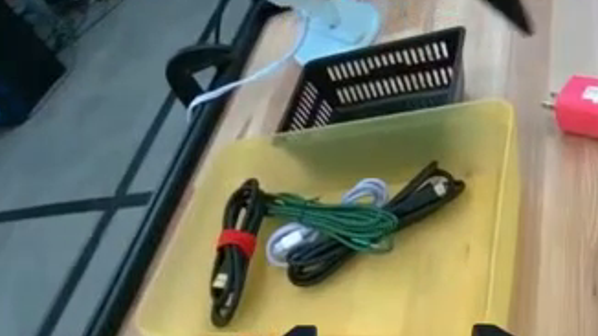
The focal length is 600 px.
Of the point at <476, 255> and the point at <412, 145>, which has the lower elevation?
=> The point at <476, 255>
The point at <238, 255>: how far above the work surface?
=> 28 mm
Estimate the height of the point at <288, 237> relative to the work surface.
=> 17 mm
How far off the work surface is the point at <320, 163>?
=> 29 mm
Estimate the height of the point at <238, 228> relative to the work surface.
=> 29 mm
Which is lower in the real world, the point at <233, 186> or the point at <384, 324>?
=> The point at <384, 324>
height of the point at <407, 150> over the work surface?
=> 32 mm
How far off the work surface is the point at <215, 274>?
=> 25 mm
